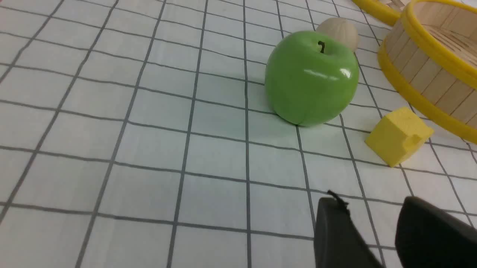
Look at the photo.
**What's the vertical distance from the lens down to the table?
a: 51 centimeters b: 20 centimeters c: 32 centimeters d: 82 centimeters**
b

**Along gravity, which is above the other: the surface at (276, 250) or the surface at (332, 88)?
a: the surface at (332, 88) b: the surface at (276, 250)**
a

